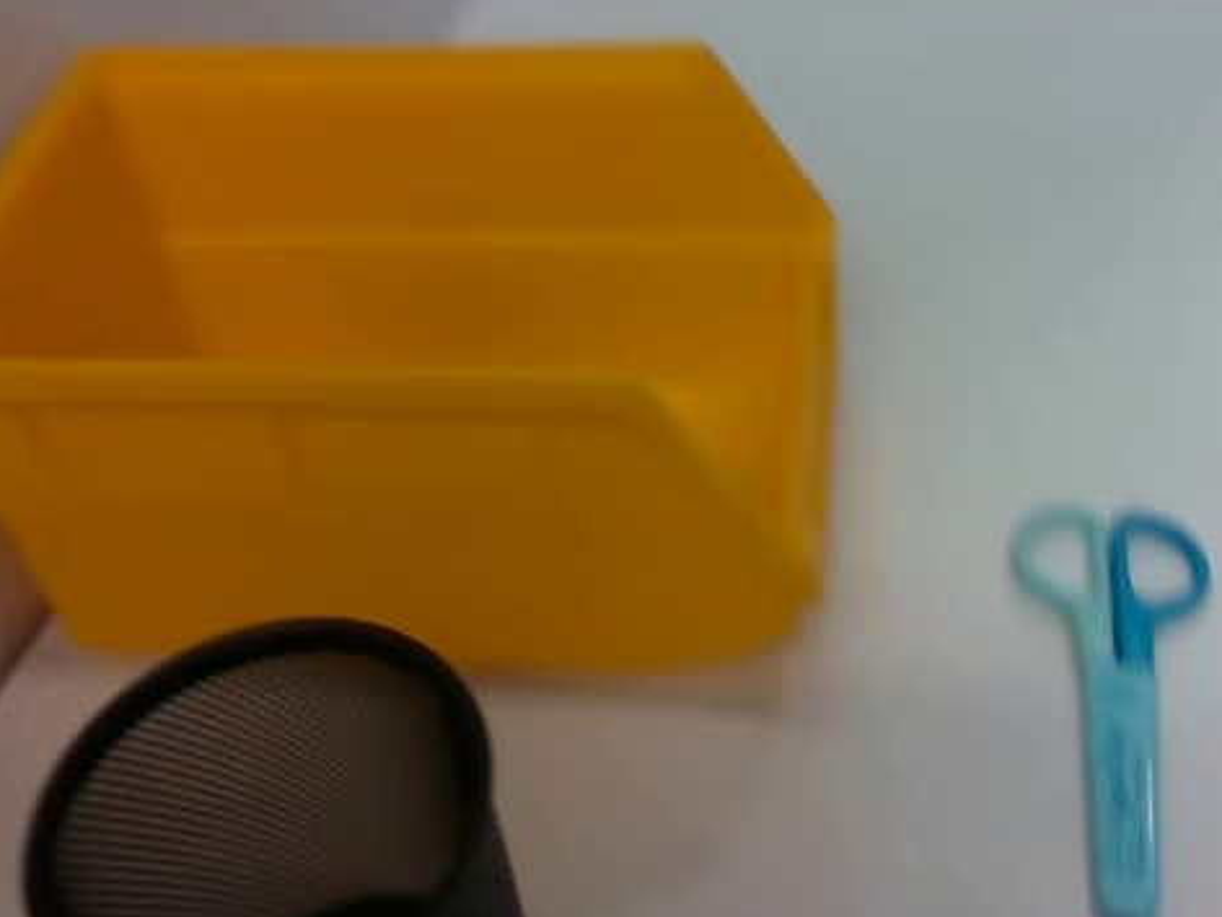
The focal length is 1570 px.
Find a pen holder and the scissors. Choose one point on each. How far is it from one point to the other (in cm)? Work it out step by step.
Pen holder: pixel (262, 783), depth ~ 32.8 cm
Scissors: pixel (1117, 695), depth ~ 40.6 cm
Difference across the image ~ 19.6 cm
Depth difference = 40.6 - 32.8 = 7.8 cm
Total distance = sqrt(difference across the image**2 + depth difference**2) = sqrt(19.6**2 + 7.8**2) = 21.1 cm
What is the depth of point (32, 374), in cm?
35.7
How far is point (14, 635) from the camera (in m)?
0.45
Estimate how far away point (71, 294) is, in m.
0.44
